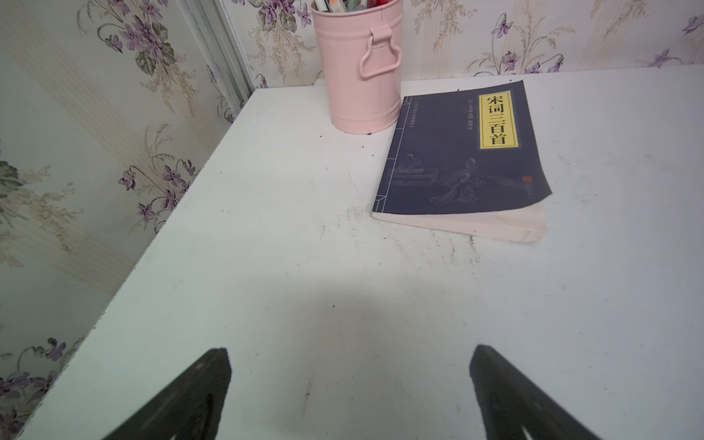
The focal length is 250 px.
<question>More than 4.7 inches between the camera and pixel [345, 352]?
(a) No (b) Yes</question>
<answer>(b)</answer>
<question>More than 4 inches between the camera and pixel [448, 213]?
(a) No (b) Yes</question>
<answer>(b)</answer>
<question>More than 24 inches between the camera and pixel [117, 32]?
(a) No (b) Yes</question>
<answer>(a)</answer>
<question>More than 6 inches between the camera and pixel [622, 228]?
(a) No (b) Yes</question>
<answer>(b)</answer>
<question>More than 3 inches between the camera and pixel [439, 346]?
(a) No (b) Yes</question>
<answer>(b)</answer>
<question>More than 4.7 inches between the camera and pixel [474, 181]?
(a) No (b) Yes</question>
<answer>(b)</answer>
